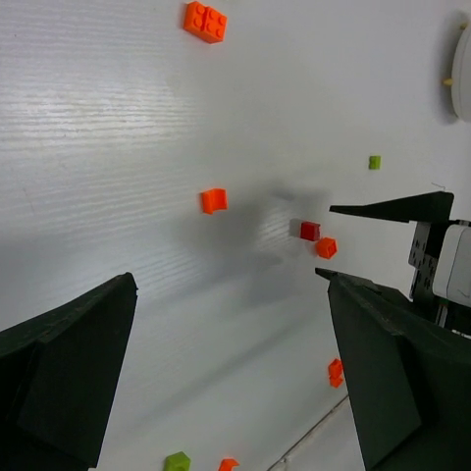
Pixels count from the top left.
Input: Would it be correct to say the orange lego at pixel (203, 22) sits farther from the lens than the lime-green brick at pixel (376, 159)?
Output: no
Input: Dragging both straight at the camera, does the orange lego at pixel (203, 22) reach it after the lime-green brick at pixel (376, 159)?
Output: no
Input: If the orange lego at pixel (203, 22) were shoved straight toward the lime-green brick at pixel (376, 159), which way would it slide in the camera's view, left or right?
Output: right
